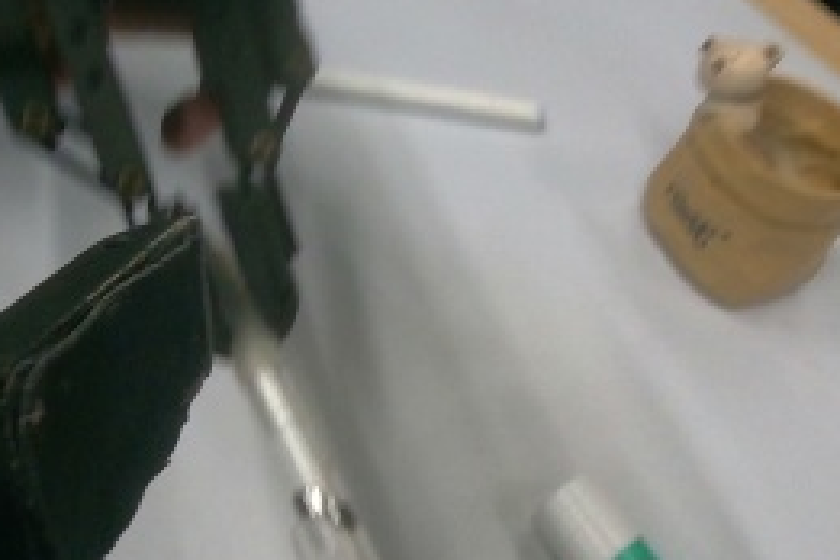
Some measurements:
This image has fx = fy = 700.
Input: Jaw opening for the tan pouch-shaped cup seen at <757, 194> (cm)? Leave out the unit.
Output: 7.2
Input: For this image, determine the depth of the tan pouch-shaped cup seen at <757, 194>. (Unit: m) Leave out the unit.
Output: 0.271
